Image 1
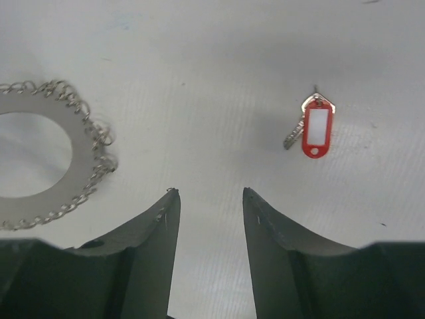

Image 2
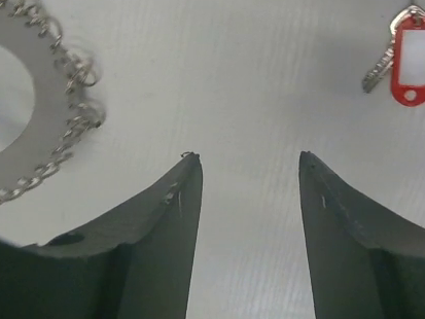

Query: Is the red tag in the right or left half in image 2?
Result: right
